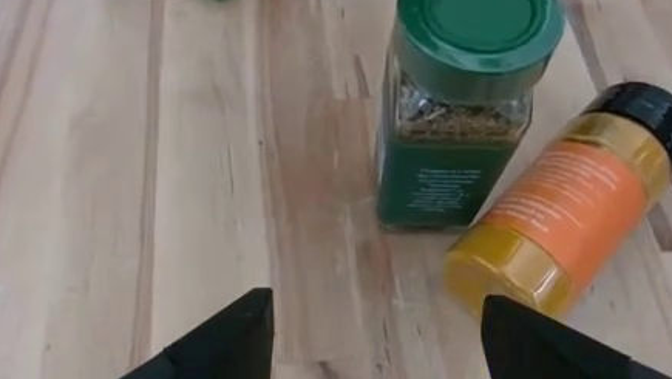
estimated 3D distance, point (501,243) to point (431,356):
56 mm
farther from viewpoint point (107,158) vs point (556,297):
point (107,158)
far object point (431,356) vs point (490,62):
point (431,356)
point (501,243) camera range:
174 mm
